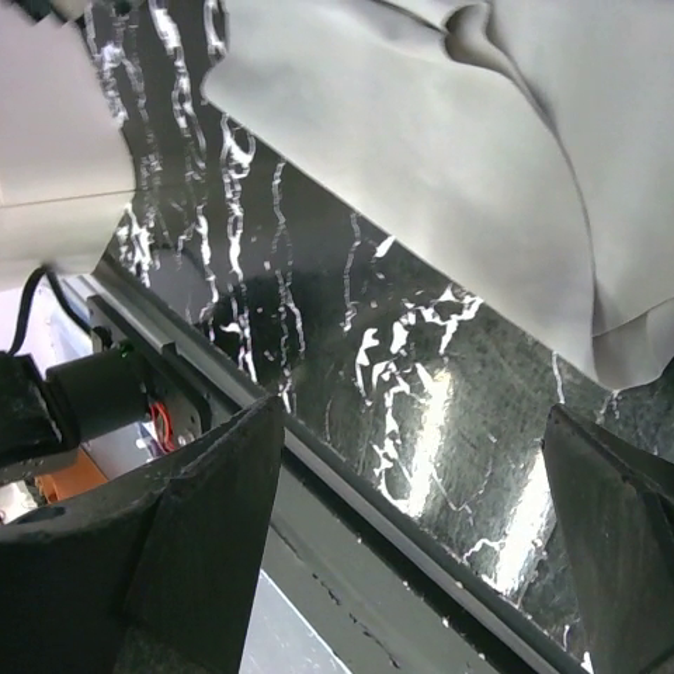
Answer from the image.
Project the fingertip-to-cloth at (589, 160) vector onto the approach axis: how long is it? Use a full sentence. Along where the gripper points, the separation between its tips and the cloth at (589, 160) is 0.051 metres.
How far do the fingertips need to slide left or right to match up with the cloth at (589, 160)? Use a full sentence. To line the gripper up with the cloth at (589, 160), it needs to move 0.048 metres to the right.
